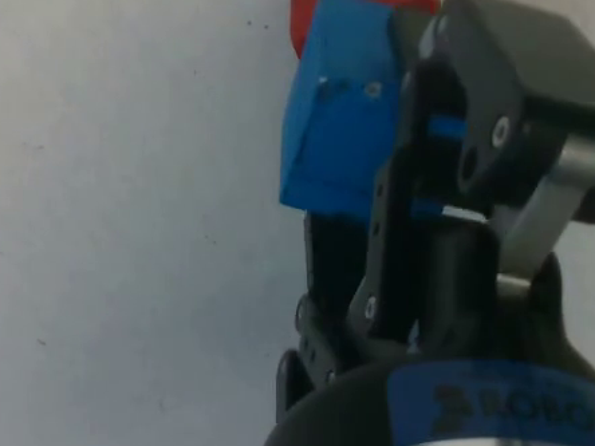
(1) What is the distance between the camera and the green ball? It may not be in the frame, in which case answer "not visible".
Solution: not visible
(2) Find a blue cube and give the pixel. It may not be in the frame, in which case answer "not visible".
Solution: 339,125
